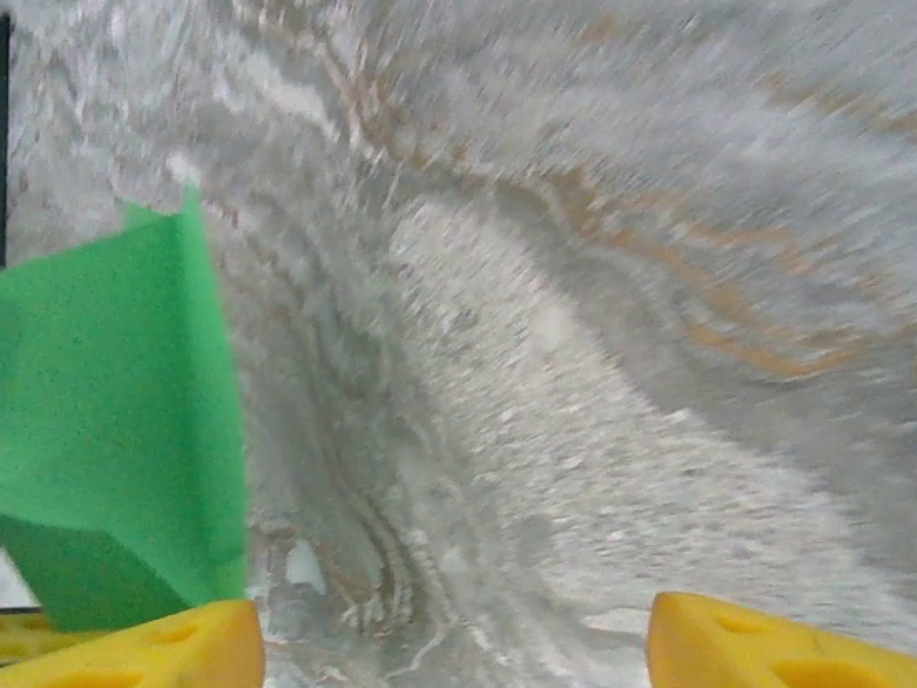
Query: Advance the TCP 170 mm along its approach direction: would it remain short of the green paper @ (x=98, y=416)?
Result: No
Query: How much do the fingers need to go left or right to get in line with the green paper @ (x=98, y=416)?
Result: 92 mm to the left
